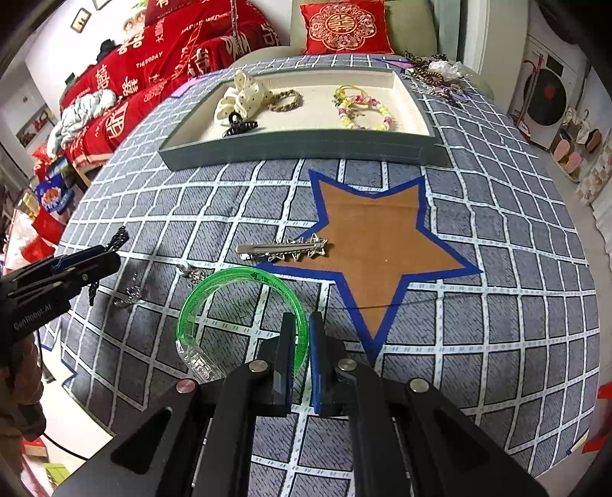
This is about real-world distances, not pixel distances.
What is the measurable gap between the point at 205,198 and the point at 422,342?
0.217m

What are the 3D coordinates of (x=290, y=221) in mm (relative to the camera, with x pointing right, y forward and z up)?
(-7, 180, 31)

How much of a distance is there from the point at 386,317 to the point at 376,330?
0.010 meters

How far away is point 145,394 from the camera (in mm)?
130

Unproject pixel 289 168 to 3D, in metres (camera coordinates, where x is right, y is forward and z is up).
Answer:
(-0.010, 0.207, 0.086)

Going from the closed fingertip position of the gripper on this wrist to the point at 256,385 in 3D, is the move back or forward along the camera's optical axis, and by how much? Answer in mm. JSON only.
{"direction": "back", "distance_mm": 62}

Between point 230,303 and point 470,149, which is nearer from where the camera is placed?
point 230,303

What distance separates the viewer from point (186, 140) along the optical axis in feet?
0.829

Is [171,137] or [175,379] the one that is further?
[171,137]

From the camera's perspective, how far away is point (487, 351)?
0.112 metres

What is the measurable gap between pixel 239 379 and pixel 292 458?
91 millimetres

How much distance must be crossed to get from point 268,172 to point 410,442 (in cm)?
21.8

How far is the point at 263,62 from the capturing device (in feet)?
1.430

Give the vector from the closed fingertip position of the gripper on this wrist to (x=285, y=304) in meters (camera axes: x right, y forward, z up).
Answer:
(-0.010, 0.021, 0.009)

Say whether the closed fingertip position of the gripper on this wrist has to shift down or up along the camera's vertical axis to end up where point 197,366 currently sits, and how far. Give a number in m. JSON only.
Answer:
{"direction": "down", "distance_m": 0.025}

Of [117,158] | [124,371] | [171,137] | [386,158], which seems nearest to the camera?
[124,371]

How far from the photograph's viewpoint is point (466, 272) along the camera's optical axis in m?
0.139

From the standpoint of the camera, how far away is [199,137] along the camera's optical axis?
0.869 ft

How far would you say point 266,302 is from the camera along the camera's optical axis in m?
0.153

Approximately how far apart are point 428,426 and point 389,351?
0.086 meters

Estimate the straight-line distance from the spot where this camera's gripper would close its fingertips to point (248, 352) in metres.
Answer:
0.040

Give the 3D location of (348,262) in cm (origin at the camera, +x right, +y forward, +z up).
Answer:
(3.3, 15.7, -0.1)

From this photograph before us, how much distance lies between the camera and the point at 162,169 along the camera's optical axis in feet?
0.823

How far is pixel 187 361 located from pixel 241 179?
16.5 cm

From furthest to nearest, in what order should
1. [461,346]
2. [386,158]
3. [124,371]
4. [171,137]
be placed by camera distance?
[171,137] > [386,158] > [124,371] > [461,346]

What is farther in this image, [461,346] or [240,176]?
[240,176]

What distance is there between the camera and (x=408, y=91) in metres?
0.215
